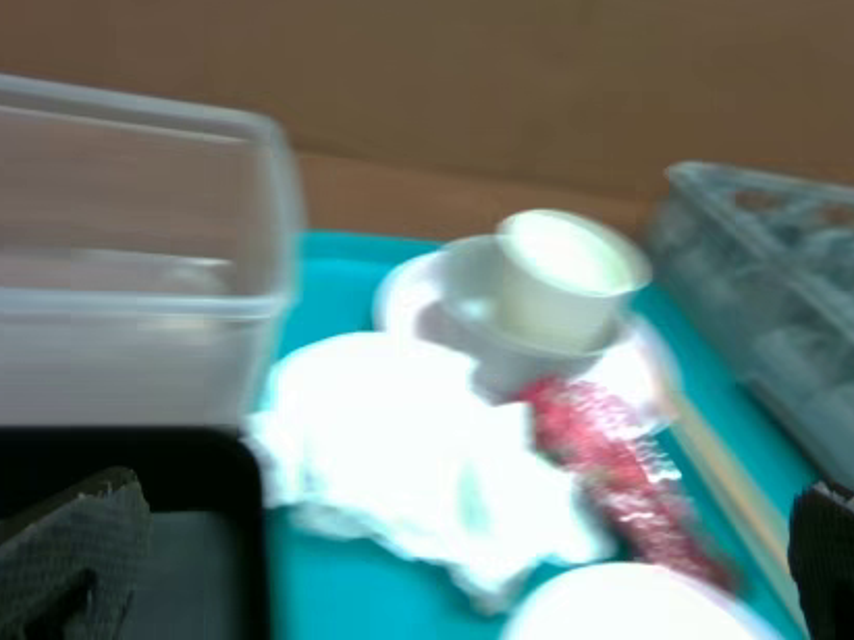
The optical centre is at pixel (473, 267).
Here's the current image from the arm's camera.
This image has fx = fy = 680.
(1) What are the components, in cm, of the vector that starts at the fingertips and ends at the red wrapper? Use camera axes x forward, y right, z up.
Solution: [22.9, 5.6, -4.4]
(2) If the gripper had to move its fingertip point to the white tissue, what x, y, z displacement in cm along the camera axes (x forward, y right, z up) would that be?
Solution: [18.8, -2.8, -4.8]
